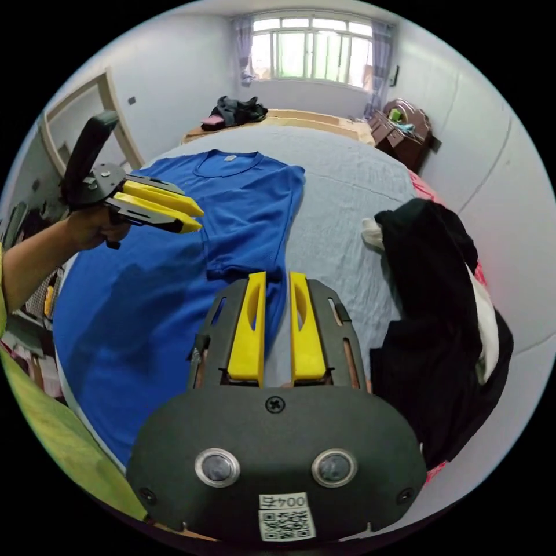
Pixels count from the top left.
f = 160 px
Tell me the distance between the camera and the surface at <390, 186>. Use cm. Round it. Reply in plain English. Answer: Around 33cm.
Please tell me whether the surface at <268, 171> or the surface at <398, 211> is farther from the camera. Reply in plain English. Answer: The surface at <268, 171> is more distant.
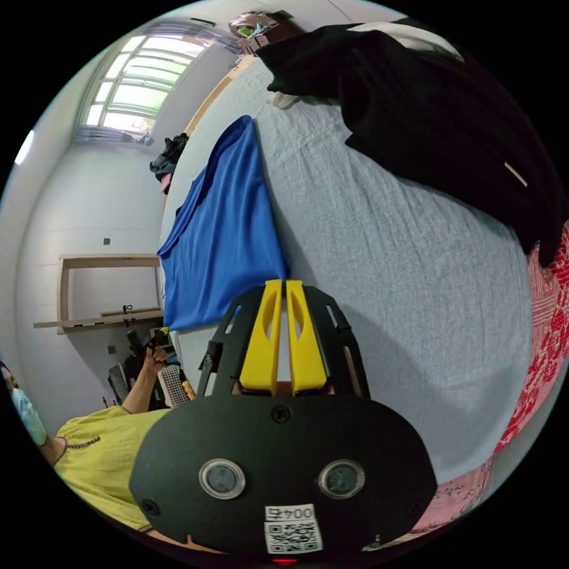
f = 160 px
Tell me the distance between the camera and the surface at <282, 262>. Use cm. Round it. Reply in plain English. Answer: Around 19cm.
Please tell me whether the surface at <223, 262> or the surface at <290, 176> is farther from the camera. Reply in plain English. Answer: The surface at <223, 262> is more distant.
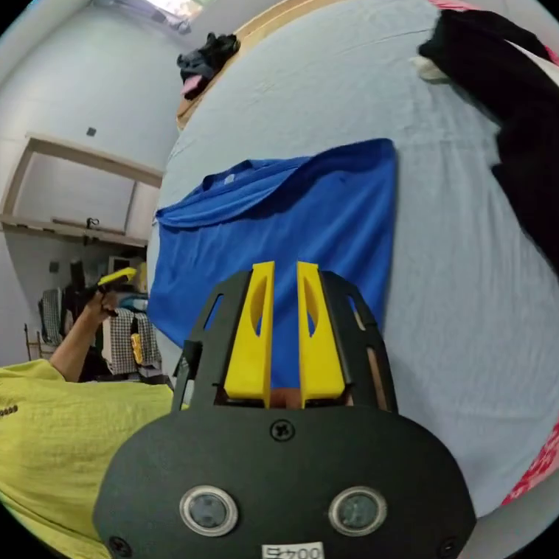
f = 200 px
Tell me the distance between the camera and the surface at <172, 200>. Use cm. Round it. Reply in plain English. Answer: Around 57cm.
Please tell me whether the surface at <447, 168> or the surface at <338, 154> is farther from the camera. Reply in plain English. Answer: The surface at <338, 154> is more distant.
